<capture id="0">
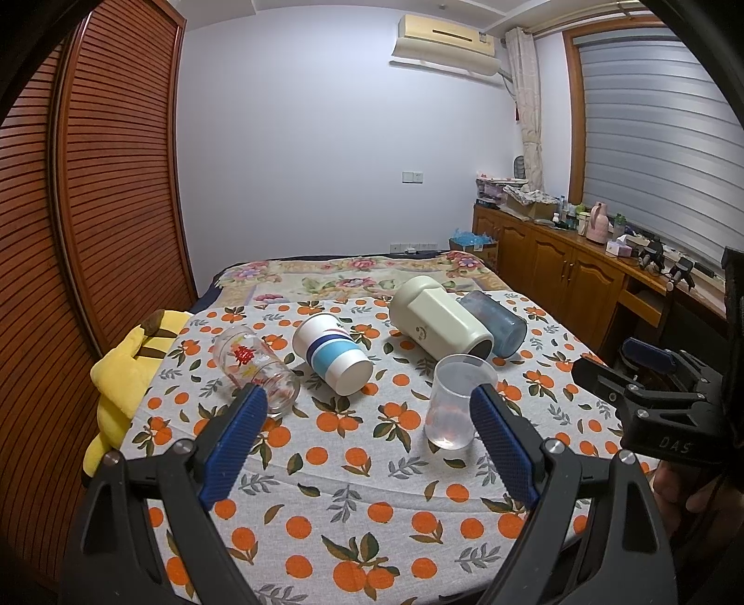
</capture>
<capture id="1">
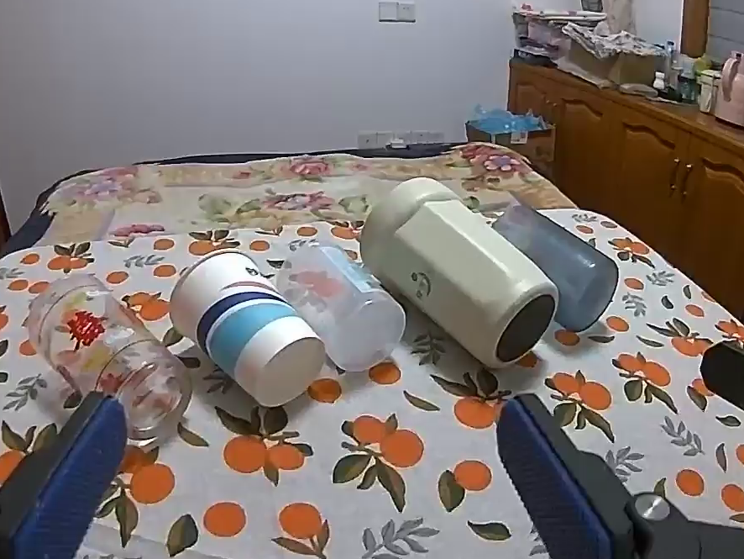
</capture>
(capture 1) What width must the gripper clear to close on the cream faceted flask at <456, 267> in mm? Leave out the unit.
74
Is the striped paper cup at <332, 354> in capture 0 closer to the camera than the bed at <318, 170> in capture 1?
yes
